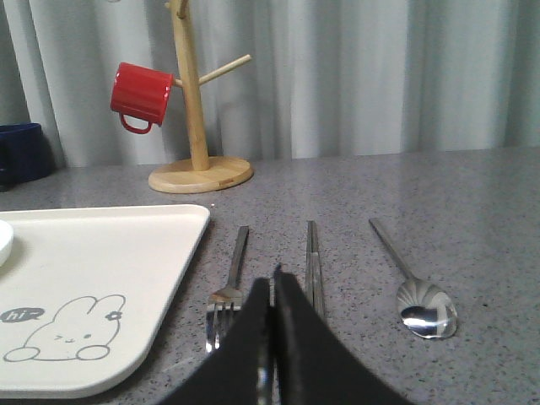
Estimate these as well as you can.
Q: Along the viewing direction, how far away is the point at (180, 357)?
A: approx. 256 millimeters
Q: Estimate depth: the point at (351, 148).
A: approx. 679 millimeters
Q: Find the real distance, not the image one, between the point at (488, 186) and the point at (70, 58).
A: approx. 630 millimeters
Q: What's the camera depth reading for the point at (88, 316)?
A: approx. 300 millimeters
Q: the depth at the point at (488, 186)?
A: approx. 502 millimeters
